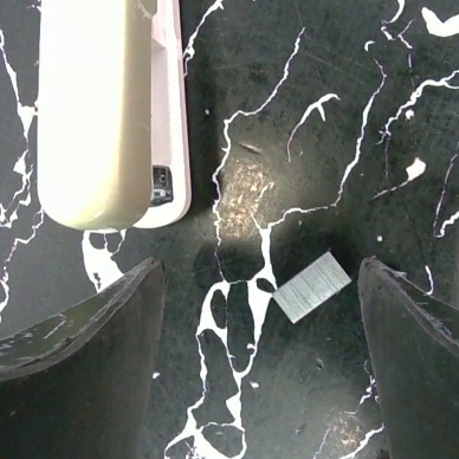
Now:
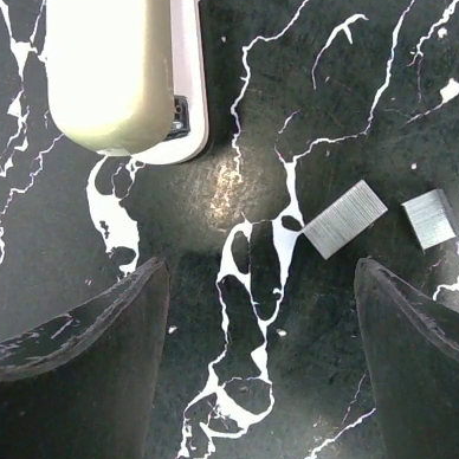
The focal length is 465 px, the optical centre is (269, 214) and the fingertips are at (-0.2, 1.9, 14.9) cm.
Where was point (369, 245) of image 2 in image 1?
[336, 309]
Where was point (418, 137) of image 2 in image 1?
[384, 212]
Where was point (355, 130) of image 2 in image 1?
[326, 202]
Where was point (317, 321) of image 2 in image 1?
[287, 376]
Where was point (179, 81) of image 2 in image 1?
[163, 152]
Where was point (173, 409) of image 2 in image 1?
[155, 447]
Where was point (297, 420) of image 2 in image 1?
out of view
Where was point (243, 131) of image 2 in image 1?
[222, 198]
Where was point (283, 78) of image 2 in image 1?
[260, 151]
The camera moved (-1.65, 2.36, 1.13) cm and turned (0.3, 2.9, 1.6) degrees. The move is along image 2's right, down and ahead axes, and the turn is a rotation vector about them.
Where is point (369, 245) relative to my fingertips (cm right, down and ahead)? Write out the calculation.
In image 1: (336, 309)
Lens distortion: small
Corrected for the turn = (336, 309) rotated by (-0.3, -2.9, -1.6) degrees = (315, 309)
Shift in y = 309 - 245 = 64 px
Pixels from centre = 309 - 214 = 95 px
Depth = (focal length * move down - pixels from centre * move ahead) / shift = (465 * 2.36 - 95 * 1.13) / 64 = (1097.4 - 107.35) / 64 = 990.05 / 64 = 15.5 cm
Right of the camera = (x - centre x) * depth / focal length = (369 - 269) * 15.5 / 465 = 3.3 cm
Down from the camera = (y - centre y) * depth / focal length = (245 - 214) * 15.5 / 465 = 1.0 cm
From the fingertips = (right, down, depth) - fingertips = (3.3, 1.0, 15.5) - (-0.2, 1.9, 14.9) = (3.5, -0.9, 0.6) cm
Between the fingers? maybe
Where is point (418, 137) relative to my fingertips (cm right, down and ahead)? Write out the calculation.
In image 1: (384, 212)
Lens distortion: small
Corrected for the turn = (384, 212) rotated by (-0.3, -2.9, -1.6) degrees = (359, 212)
Shift in y = 212 - 137 = 75 px
Pixels from centre = 212 - 214 = -2 px
Depth = (focal length * move down - pixels from centre * move ahead) / shift = (465 * 2.36 - (-2) * 1.13) / 75 = (1097.4 - (-2.26)) / 75 = 1099.66 / 75 = 14.7 cm
Right of the camera = (x - centre x) * depth / focal length = (418 - 269) * 14.7 / 465 = 4.7 cm
Down from the camera = (y - centre y) * depth / focal length = (137 - 214) * 14.7 / 465 = -2.4 cm
From the fingertips = (right, down, depth) - fingertips = (4.7, -2.4, 14.7) - (-0.2, 1.9, 14.9) = (4.9, -4.3, -0.2) cm
Between the fingers? no
